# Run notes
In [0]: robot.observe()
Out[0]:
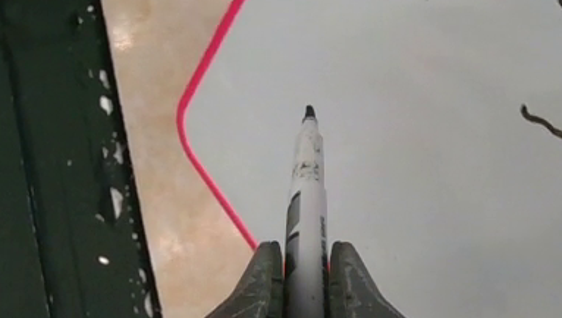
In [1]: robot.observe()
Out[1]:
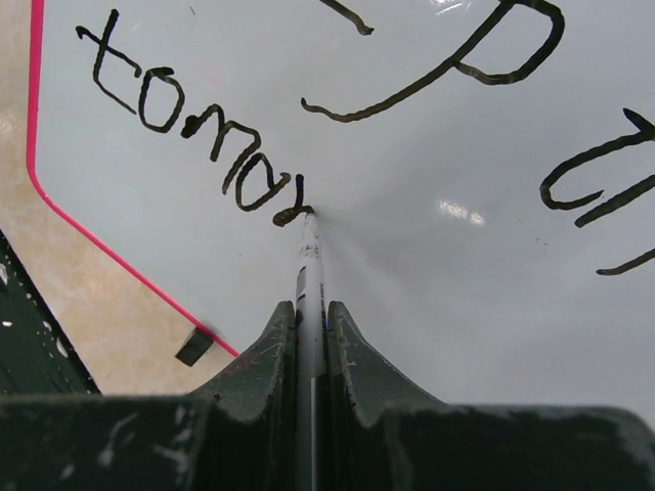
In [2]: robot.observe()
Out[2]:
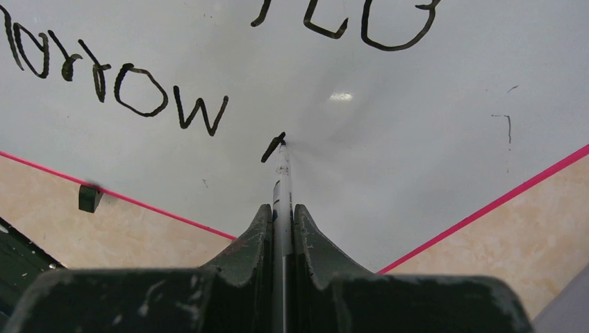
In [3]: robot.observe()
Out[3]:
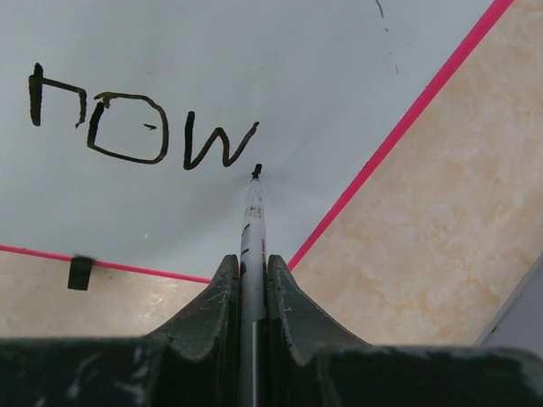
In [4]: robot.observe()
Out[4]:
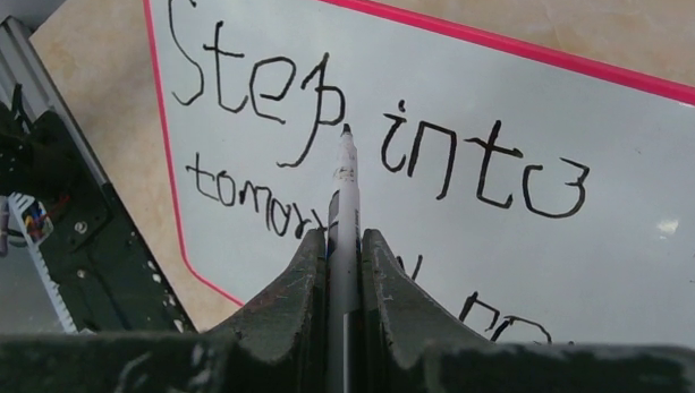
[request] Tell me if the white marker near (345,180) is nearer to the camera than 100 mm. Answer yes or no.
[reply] no
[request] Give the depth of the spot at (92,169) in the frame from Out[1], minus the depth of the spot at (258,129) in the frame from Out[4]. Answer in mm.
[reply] -103 mm
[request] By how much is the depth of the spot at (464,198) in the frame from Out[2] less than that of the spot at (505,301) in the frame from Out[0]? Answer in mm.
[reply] 39 mm
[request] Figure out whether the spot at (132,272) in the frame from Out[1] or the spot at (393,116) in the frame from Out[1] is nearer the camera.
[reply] the spot at (393,116) in the frame from Out[1]
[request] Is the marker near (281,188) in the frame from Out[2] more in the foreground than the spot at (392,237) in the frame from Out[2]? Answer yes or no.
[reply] yes
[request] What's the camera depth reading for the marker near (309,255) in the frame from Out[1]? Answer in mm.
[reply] 162 mm
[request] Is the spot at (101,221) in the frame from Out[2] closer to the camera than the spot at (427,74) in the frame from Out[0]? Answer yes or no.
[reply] no
